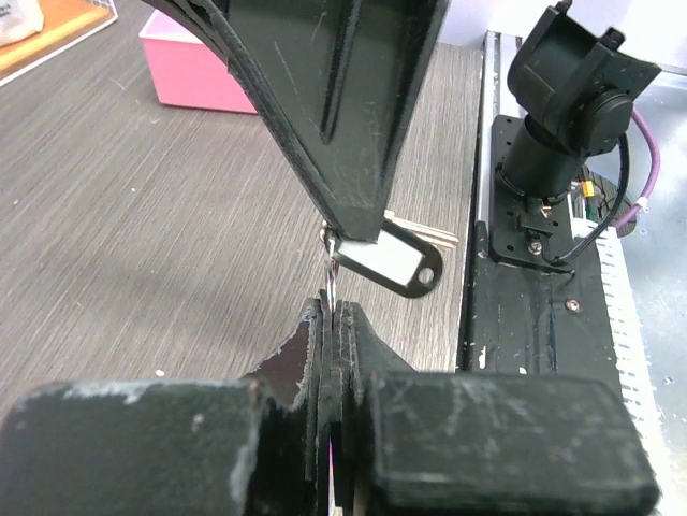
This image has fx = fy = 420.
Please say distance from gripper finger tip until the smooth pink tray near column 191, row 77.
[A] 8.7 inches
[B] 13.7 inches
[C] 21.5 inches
B
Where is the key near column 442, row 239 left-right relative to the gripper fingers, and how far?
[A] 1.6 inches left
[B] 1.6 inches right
B
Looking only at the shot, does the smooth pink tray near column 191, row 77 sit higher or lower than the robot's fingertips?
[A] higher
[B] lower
A
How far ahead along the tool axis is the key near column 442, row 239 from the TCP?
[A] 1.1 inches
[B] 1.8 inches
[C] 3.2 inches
A
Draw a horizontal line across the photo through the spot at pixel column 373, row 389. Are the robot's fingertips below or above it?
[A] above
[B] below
A
